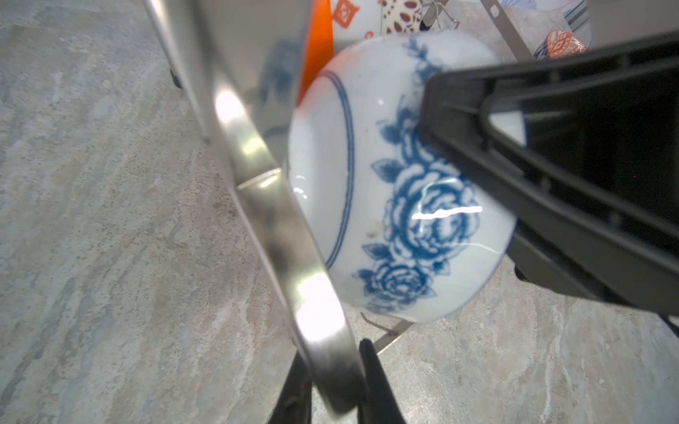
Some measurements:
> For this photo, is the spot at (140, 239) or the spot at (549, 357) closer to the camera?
The spot at (140, 239).
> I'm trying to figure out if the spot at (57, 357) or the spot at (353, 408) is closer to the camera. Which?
The spot at (353, 408).
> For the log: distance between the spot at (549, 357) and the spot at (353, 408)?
12.4 inches.
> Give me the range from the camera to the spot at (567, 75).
2.3 inches.
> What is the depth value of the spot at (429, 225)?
2.6 inches.
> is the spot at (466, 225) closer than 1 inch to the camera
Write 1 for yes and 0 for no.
0
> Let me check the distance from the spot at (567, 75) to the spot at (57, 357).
10.3 inches.
